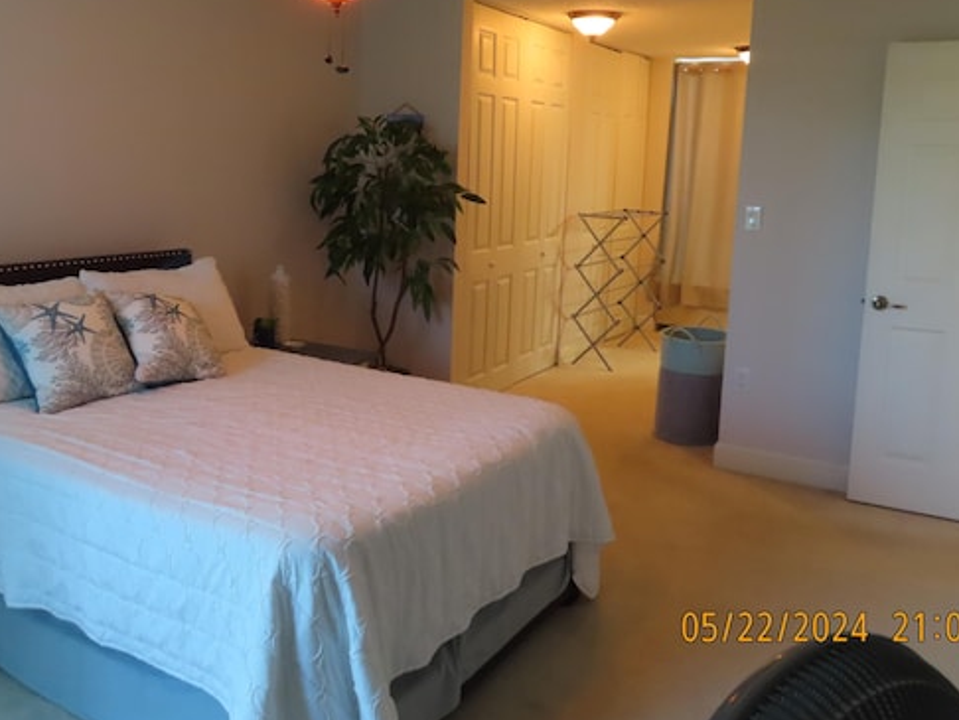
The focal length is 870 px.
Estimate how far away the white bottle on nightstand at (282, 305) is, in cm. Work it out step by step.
Edge pixels: (280, 265), (283, 346)
Physical span ≈ 38.6 cm
Span in the image = √((283 − 280)² + (346 − 265)²) = 81 px
Depth = focal length × physical span / span in the image = 870 × 38.6 / 81 = 414.6 cm
